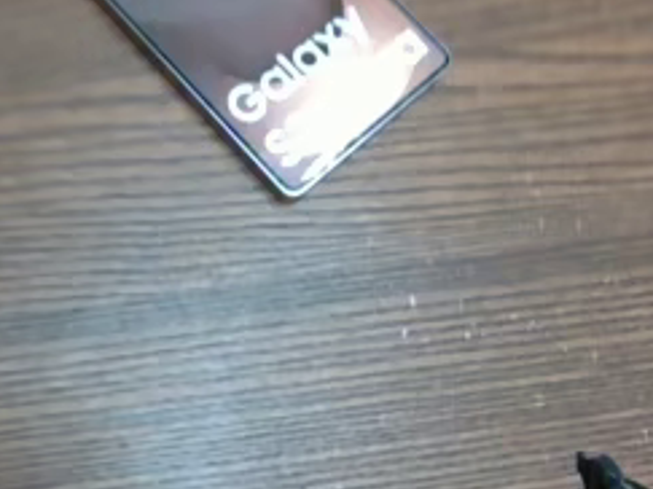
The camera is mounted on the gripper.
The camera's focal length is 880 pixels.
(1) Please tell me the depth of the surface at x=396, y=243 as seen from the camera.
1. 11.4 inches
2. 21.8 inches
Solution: 1
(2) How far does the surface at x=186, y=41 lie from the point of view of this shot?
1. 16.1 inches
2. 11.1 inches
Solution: 2
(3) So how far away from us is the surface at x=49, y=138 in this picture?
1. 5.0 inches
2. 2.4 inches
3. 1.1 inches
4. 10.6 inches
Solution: 4
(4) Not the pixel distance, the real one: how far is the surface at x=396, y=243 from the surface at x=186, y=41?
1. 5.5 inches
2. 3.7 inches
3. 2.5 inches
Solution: 2
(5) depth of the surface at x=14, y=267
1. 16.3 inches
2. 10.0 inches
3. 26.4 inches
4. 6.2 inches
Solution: 2
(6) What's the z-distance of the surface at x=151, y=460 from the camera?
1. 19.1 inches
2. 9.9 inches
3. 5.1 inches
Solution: 2
